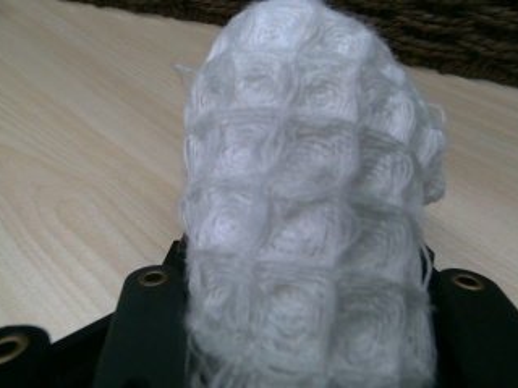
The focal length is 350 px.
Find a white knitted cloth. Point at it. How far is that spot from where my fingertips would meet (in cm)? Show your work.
Where the fingertips would meet: pixel (281, 214), depth ≈ 11.2 cm
White knitted cloth: pixel (314, 141), depth ≈ 6.4 cm
Ahead = object depth - fingertip depth = 6.4 - 11.2 = -4.8 cm
Right of the fingertips ≈ 0.2 cm
Down from the fingertips ≈ -1.6 cm
Total distance = √(ahead² + right² + down²) = √((-4.8)² + 0.2² + (-1.6)²) = 5.1 cm
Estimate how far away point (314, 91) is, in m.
0.066
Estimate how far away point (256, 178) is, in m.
0.064
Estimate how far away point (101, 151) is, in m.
0.159
